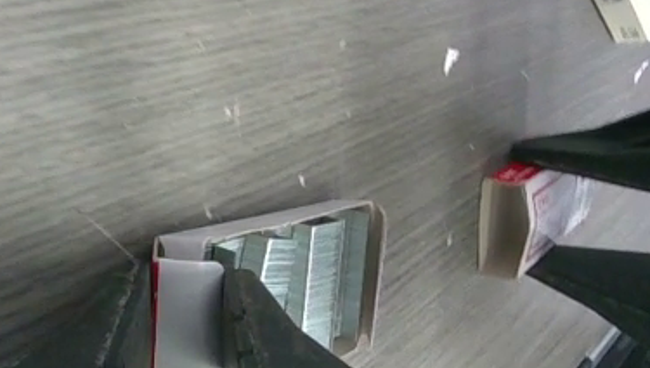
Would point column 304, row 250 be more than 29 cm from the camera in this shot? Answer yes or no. no
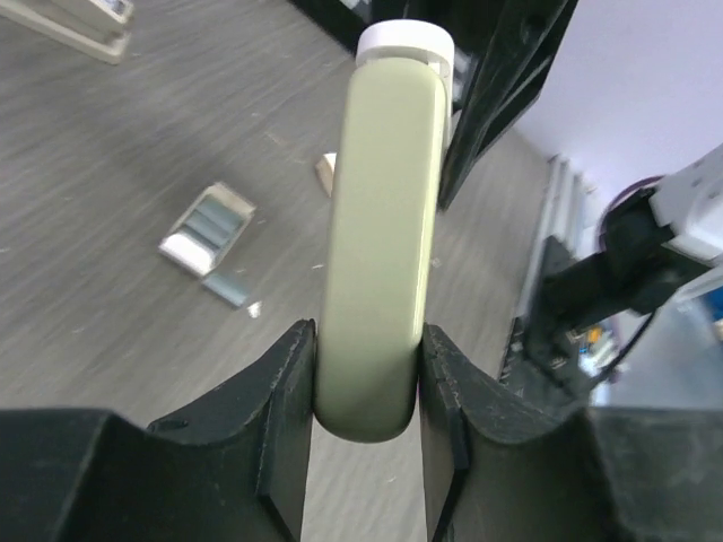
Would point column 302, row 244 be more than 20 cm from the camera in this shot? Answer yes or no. yes
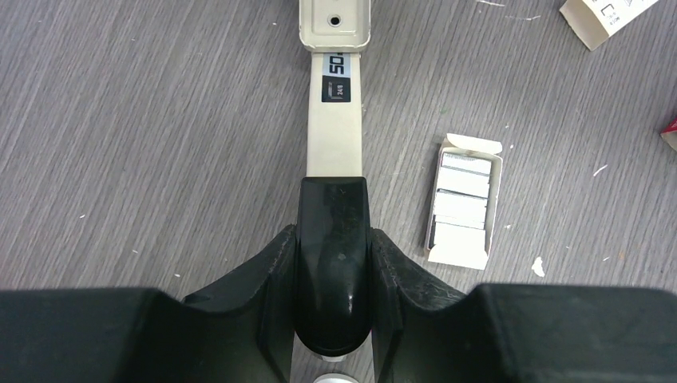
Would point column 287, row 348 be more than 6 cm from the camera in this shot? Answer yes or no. yes
